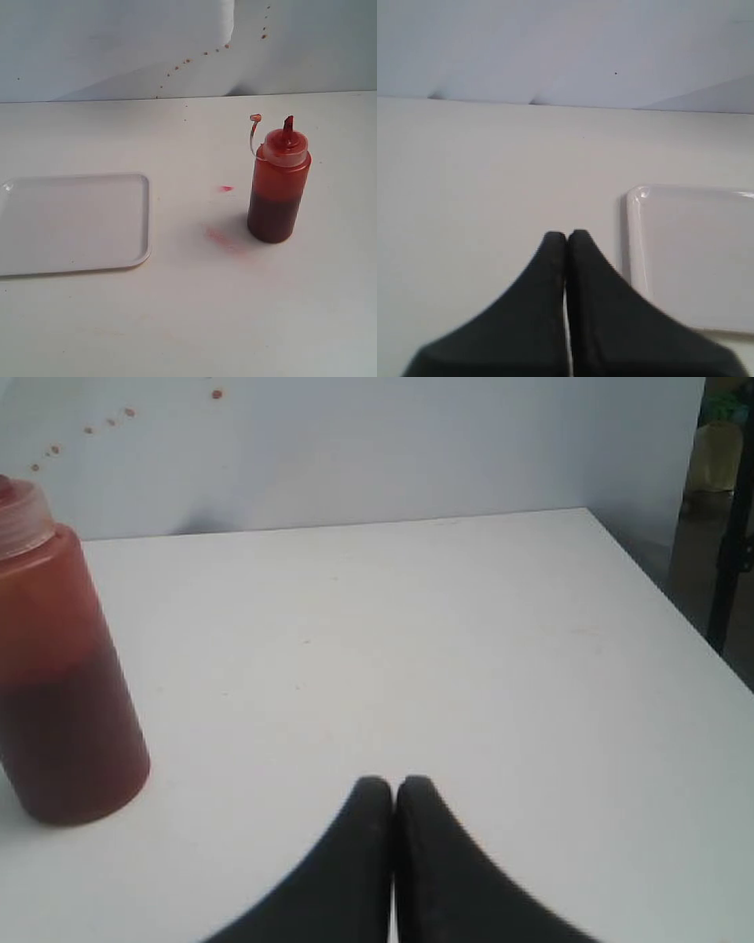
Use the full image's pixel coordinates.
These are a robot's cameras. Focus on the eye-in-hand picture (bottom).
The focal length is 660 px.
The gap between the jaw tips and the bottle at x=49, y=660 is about 25.3 centimetres.
